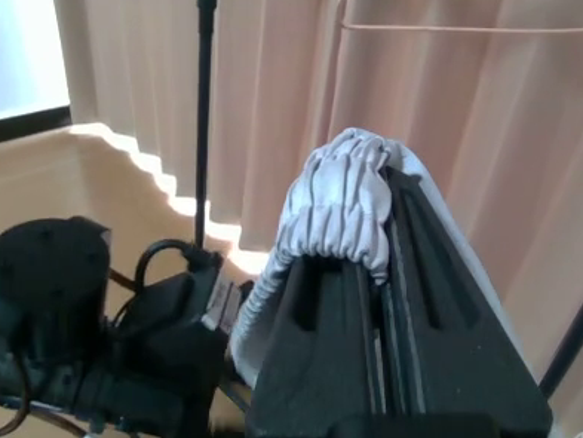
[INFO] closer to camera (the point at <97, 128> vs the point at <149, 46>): the point at <149, 46>
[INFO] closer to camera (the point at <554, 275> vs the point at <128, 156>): the point at <554, 275>
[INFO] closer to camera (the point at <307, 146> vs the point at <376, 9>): the point at <376, 9>
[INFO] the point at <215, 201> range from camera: 1.39 metres
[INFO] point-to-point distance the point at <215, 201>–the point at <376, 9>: 0.73 metres
